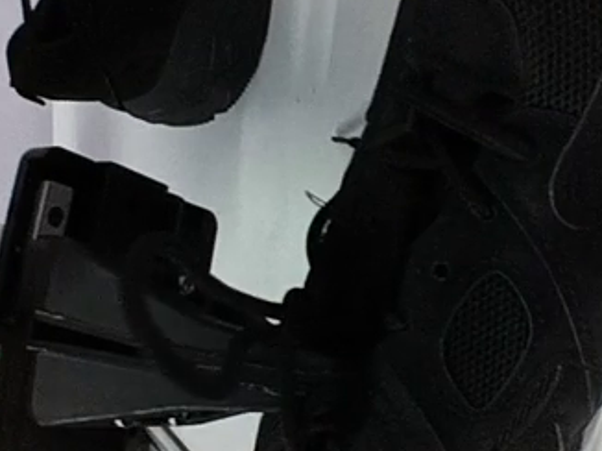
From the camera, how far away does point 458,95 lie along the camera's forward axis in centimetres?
13.1

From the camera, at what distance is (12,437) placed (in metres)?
0.153

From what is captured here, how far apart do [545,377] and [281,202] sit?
198 millimetres

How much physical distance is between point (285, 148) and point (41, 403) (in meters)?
0.186

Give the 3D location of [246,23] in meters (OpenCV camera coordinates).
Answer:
(-0.027, -0.096, 0.294)

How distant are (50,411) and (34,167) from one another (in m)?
0.071

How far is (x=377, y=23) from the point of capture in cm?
24.4

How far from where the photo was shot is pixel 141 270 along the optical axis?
0.154 meters

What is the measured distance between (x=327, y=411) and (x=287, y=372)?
0.014 meters

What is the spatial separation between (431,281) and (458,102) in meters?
0.039

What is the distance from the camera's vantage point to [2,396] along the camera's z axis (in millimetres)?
157

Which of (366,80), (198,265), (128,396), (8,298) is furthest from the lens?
(366,80)

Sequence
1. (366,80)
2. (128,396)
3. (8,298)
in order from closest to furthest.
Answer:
(128,396) → (8,298) → (366,80)

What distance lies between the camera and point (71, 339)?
0.155 m

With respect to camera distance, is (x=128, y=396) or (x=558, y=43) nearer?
(x=558, y=43)

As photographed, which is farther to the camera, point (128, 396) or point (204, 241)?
point (204, 241)

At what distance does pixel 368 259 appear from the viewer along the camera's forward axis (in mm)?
145

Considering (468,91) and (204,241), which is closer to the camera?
(468,91)

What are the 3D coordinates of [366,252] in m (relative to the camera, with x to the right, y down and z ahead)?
(0.015, 0.006, 0.146)

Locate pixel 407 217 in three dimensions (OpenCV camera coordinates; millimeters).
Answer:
(23, -2, 139)

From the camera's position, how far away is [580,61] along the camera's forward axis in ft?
0.378

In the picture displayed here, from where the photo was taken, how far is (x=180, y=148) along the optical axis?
39.7 centimetres

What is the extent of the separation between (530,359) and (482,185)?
41 millimetres
